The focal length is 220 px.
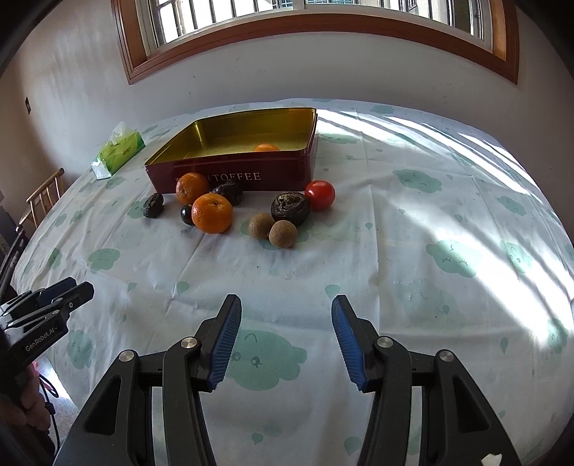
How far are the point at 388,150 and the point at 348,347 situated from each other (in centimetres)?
32.0

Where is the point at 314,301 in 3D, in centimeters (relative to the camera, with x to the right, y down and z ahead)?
(2.1, 4.4, 16.1)

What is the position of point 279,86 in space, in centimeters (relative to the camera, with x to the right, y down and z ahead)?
(-2.0, -51.7, 59.5)

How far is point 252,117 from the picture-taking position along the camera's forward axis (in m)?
0.348

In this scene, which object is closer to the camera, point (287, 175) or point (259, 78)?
point (287, 175)

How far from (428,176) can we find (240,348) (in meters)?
0.304

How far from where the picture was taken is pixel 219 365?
71 mm

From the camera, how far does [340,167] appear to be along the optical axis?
27.3 cm

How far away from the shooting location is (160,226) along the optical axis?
238 millimetres

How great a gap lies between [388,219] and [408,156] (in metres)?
0.163

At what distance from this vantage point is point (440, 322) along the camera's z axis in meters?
0.133

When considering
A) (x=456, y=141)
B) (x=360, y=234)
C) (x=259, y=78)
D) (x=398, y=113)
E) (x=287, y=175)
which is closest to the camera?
(x=360, y=234)

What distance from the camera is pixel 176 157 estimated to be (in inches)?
13.00

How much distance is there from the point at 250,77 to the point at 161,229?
64.8 centimetres

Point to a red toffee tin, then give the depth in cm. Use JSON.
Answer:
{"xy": [280, 169], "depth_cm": 22.9}

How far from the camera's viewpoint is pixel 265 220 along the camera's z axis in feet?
0.637

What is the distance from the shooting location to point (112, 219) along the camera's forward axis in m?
0.267

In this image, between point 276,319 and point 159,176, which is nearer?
point 276,319

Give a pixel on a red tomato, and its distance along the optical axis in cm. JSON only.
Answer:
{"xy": [320, 195], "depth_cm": 20.9}
